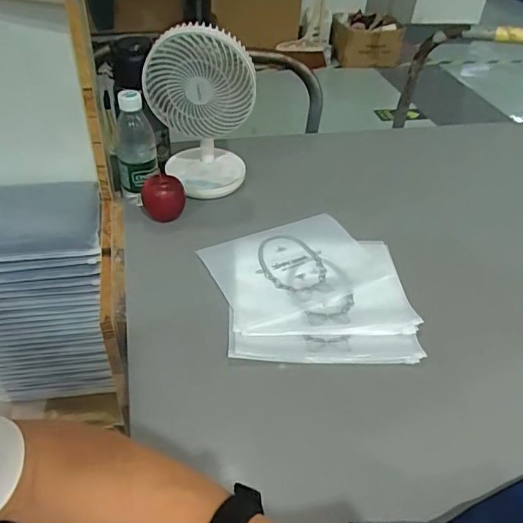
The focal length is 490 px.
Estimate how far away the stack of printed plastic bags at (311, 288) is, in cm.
66.7
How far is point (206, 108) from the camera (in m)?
0.706
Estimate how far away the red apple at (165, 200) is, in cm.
74.6
